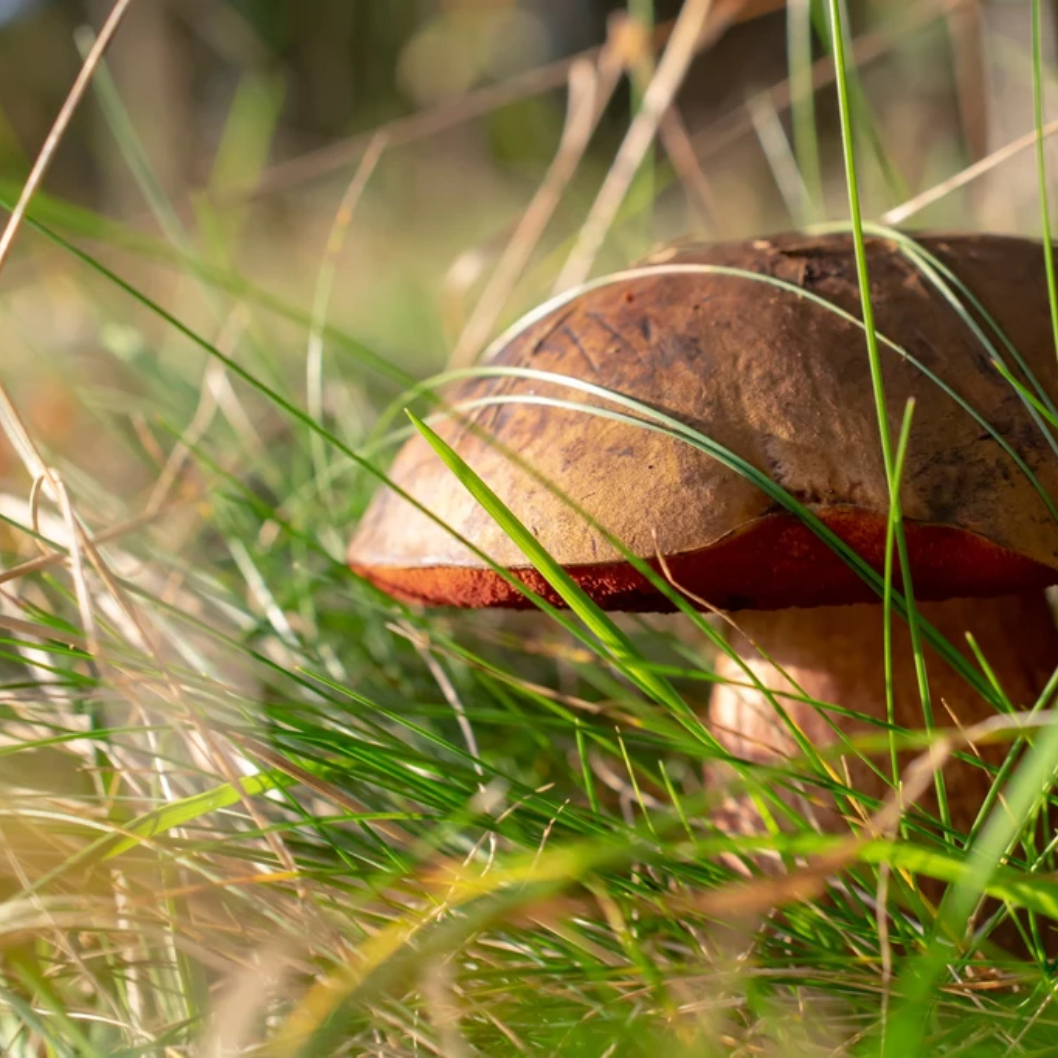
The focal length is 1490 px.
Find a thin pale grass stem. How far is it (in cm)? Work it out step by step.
Location: (329, 284)
Edges: (320, 475), (374, 135)
Size in the image = sqrt((374 - 320)^2 + (475 - 135)^2) = 344 px
Actual size ≈ 6.4 cm
Distance = focal length * actual size / size in the image = 1490 * 6.4 / 344 = 27.7 cm
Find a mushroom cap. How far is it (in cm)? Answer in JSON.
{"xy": [793, 432], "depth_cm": 17.8}
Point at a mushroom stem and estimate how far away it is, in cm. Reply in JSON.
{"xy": [858, 689], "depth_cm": 21.5}
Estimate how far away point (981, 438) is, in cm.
17.8
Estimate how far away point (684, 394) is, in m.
0.18
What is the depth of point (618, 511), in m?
0.18
